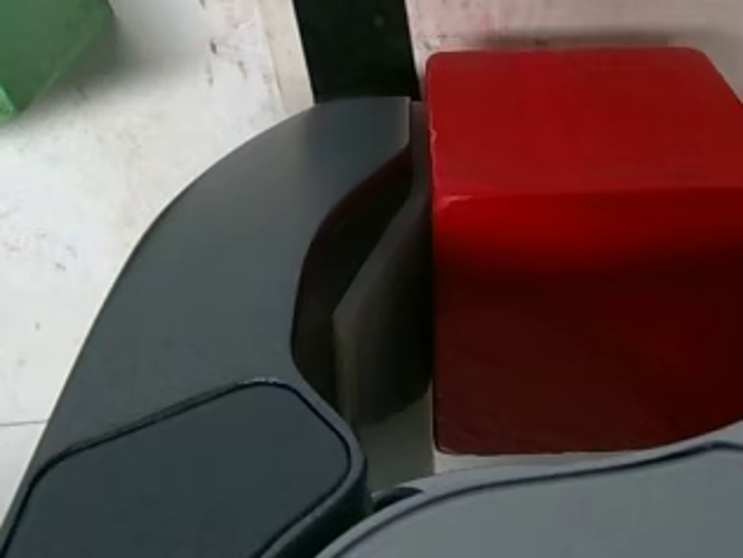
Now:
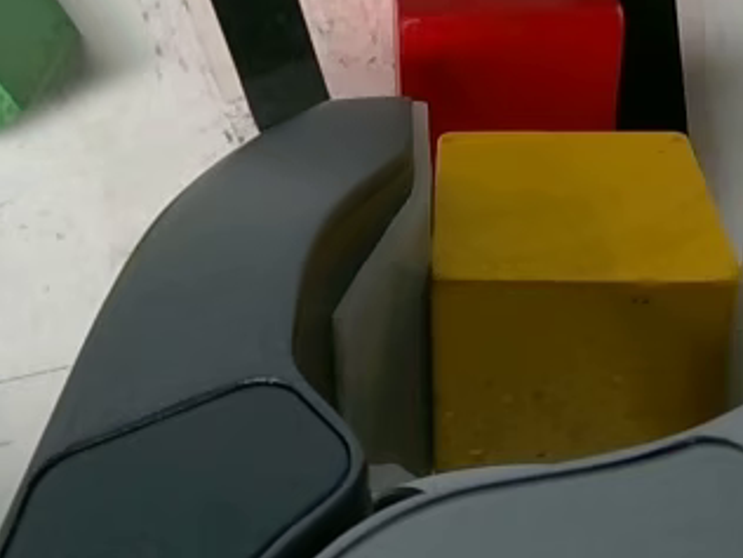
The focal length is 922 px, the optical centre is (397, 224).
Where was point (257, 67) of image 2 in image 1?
[338, 82]
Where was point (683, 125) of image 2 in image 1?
out of view
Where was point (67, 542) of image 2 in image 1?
on the gripper
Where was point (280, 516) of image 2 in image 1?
on the gripper
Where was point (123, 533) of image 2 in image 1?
on the gripper
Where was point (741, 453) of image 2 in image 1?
on the gripper
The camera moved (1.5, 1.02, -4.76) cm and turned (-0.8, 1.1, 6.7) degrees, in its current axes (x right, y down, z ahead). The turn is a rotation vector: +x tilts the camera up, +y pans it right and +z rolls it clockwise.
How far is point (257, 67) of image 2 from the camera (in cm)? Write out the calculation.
Same point in image 1: (338, 82)
Lens distortion: small
Corrected for the turn = (338, 82) rotated by (0.8, -1.1, -6.7) degrees = (303, 78)
Parallax in x = 303 − 257 = 46 px
Pixels from centre = 303 − 397 = -94 px
Depth = (focal length × move right − pixels from centre × move ahead) / parallax = (922 × 1.5 − (-94) × (-4.76)) / 46 = (1383 − 447.44) / 46 = 935.56 / 46 = 20.3 cm
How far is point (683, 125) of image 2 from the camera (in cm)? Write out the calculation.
Same point in image 1: out of view, so can't triangulate
Depth ≈ 21.6 cm
